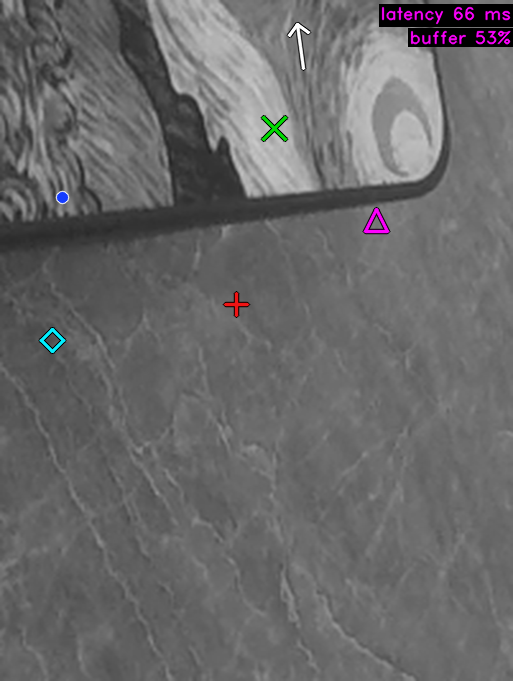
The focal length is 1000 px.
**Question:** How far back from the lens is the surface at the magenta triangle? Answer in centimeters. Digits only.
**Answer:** 30.8

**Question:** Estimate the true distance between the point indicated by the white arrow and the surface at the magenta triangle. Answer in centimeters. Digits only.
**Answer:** 14.1

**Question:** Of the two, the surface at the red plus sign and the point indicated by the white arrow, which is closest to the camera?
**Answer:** point indicated by the white arrow

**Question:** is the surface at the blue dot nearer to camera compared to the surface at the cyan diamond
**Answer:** Yes

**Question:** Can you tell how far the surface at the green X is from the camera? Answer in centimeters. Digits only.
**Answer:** 16.6

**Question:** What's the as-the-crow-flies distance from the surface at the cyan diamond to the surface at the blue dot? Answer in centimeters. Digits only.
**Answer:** 8.7

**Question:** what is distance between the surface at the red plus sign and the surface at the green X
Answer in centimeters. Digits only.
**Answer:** 9.9

